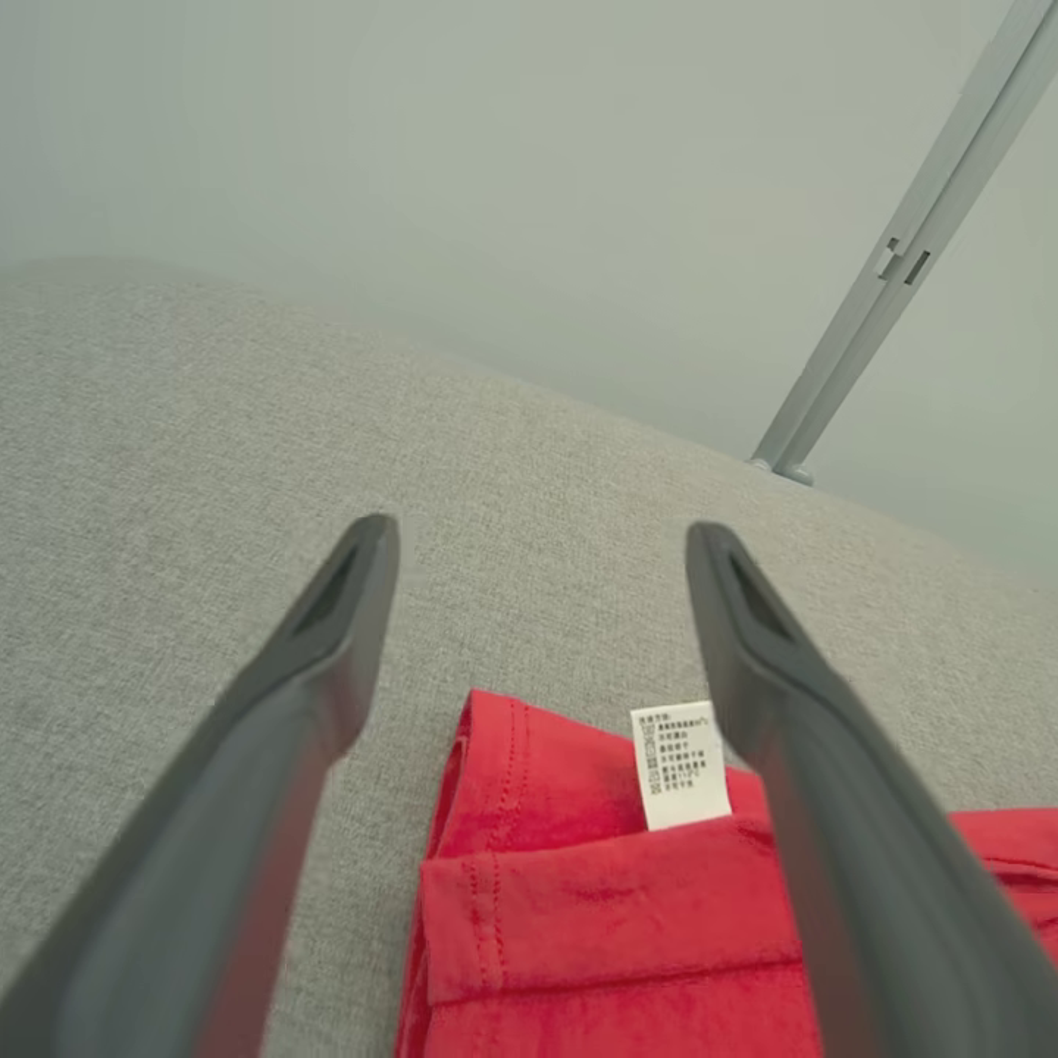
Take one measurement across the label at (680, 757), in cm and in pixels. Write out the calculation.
Actual size ≈ 3.2 cm
Edges: (673, 704), (690, 823)
Size in the image = sqrt((690 - 673)^2 + (823 - 704)^2) = 120 px
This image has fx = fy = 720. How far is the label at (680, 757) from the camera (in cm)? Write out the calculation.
Distance from the camera = focal length * actual size / size in the image = 720 * 3.2 / 120 = 19.2 cm
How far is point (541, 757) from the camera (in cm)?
20.0
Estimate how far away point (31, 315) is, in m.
0.343
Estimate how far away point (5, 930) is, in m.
0.150
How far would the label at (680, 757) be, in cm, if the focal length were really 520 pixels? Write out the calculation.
Distance from the camera = focal length * actual size / size in the image = 520 * 3.2 / 120 = 13.9 cm
